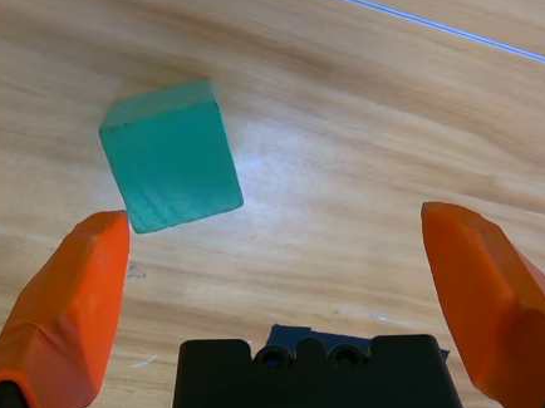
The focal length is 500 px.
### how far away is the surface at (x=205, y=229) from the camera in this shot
22.2 cm

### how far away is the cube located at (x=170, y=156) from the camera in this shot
16.4 cm

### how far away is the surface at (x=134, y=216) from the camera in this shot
17.0 cm

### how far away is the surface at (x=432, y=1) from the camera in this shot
19.7 cm

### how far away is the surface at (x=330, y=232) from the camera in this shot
23.4 cm

